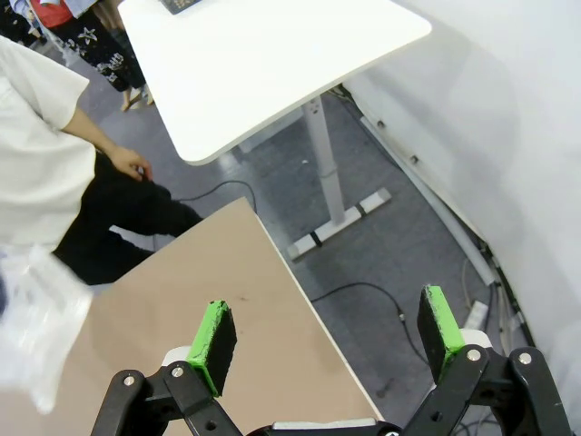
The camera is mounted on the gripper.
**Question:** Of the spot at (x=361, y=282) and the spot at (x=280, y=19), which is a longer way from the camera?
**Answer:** spot at (x=361, y=282)

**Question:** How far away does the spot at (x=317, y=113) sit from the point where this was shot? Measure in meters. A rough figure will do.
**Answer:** 0.7

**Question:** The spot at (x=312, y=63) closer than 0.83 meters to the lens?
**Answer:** yes

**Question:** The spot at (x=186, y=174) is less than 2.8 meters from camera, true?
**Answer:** yes

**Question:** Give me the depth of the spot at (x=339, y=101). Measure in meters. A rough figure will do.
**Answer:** 1.6

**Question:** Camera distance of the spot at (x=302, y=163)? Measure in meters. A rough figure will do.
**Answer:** 1.6

